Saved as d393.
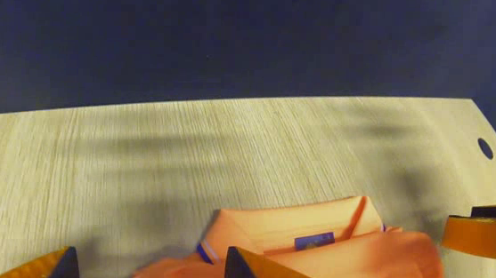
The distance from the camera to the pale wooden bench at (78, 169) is 231 mm.
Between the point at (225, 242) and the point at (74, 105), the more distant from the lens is the point at (74, 105).
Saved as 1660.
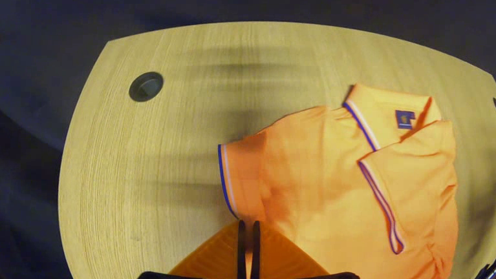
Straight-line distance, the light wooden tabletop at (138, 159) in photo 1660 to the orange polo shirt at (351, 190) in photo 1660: 267 mm.
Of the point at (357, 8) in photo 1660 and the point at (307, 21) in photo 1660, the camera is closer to the point at (357, 8) in photo 1660.
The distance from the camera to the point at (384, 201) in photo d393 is 283 mm.
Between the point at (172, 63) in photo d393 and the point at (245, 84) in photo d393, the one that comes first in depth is the point at (172, 63) in photo d393.
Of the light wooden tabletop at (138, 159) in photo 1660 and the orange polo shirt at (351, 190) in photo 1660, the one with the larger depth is the light wooden tabletop.
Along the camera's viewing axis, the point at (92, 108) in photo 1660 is 275 mm out.
